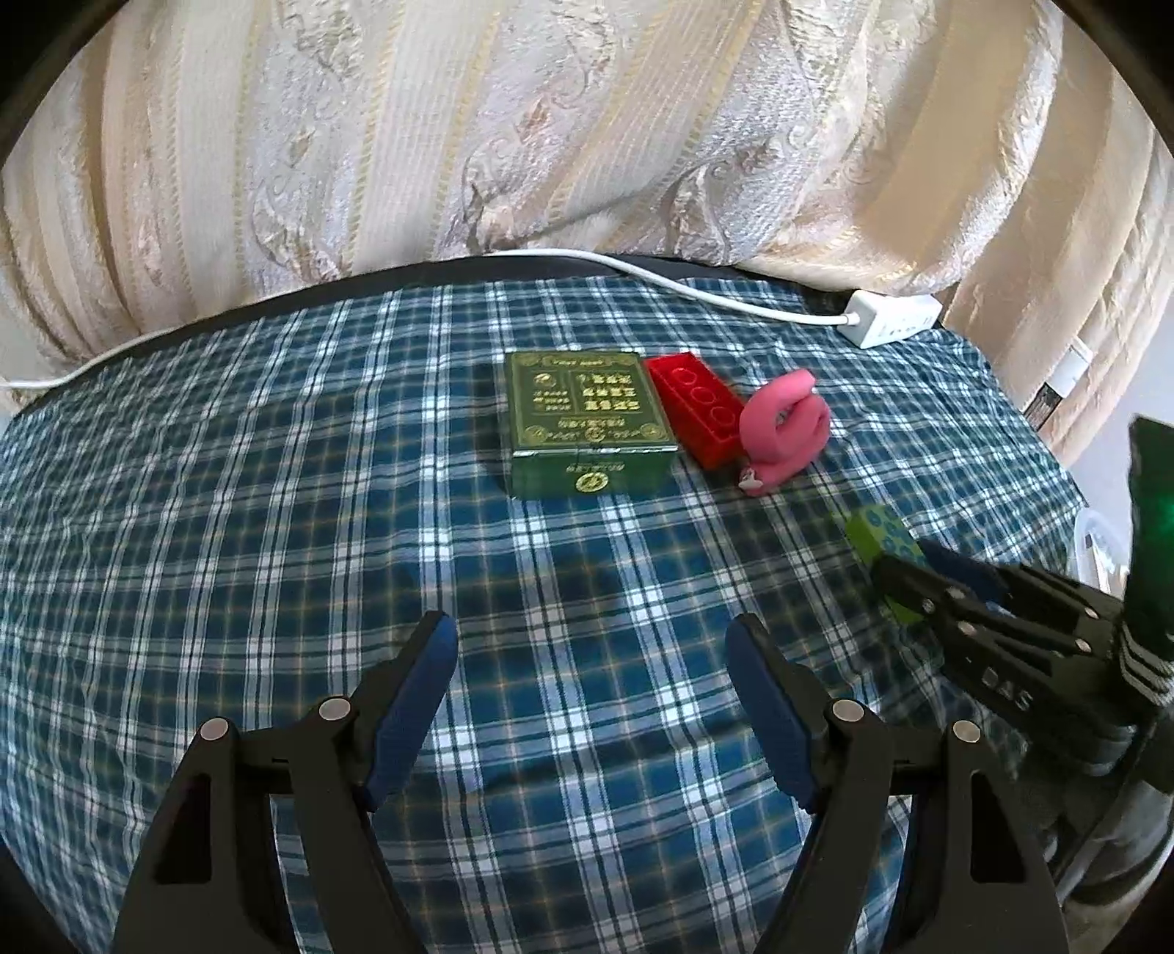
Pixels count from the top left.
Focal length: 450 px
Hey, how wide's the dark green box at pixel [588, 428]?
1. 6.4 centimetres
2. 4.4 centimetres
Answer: 1
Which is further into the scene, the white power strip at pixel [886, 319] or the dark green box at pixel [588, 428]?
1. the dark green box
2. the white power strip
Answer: 2
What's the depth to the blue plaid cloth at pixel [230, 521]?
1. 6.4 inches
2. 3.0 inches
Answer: 1
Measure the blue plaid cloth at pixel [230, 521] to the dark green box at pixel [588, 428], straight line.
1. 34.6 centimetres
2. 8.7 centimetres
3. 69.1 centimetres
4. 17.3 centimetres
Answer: 4
